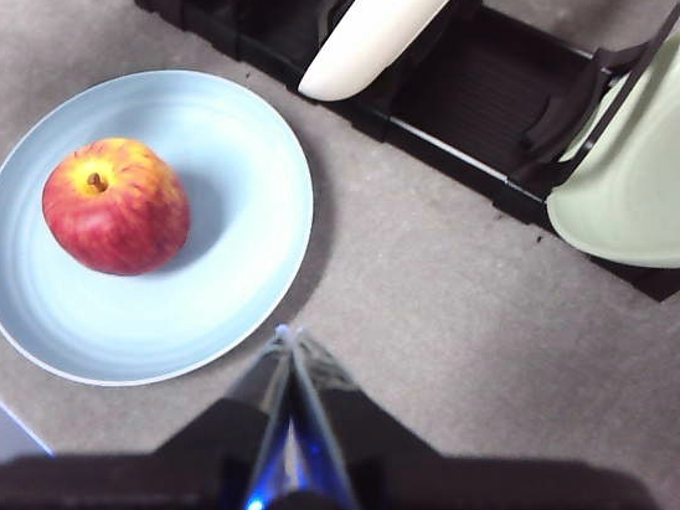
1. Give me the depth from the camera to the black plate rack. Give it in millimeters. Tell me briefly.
356 millimeters or so.
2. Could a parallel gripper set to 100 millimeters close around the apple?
Yep
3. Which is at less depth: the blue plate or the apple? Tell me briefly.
The apple is nearer the lens.
